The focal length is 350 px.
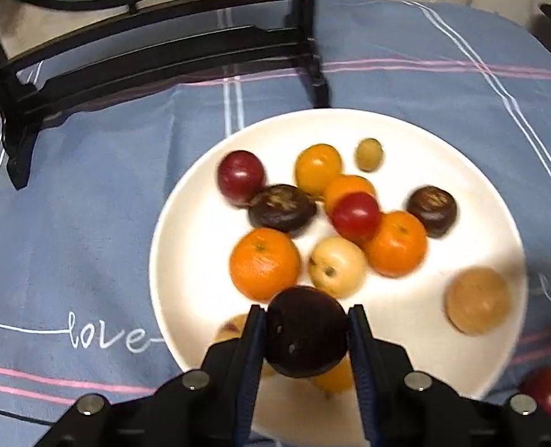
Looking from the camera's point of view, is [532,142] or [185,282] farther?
[532,142]

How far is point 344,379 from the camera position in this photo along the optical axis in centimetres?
17.6

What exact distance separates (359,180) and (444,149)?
0.086m

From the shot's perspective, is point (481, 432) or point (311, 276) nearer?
point (481, 432)

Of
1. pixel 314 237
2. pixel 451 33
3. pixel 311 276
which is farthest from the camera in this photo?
pixel 451 33

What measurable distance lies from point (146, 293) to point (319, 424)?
0.146 meters

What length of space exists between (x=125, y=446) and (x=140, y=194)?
240mm

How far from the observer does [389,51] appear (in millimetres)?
378

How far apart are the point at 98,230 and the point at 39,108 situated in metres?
0.193

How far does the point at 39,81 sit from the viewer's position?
0.402 metres

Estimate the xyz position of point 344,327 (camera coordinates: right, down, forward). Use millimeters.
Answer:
(23, 36, 115)

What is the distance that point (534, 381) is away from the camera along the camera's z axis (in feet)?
0.545

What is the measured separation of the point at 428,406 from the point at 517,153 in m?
0.322

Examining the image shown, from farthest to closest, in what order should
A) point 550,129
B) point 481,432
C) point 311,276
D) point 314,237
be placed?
point 550,129 > point 314,237 > point 311,276 > point 481,432

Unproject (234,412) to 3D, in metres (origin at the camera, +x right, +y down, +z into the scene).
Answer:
(-0.010, 0.043, 0.072)

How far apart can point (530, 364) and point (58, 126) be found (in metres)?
0.513

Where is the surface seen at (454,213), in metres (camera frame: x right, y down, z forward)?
(0.129, -0.007, 0.233)

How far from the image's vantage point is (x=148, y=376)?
0.658 ft

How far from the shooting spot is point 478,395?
0.515 feet

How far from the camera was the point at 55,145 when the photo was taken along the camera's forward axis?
1.085 ft

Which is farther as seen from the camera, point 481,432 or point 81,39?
point 81,39

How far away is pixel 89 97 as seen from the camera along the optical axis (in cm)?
33.4

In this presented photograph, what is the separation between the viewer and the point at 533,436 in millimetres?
48
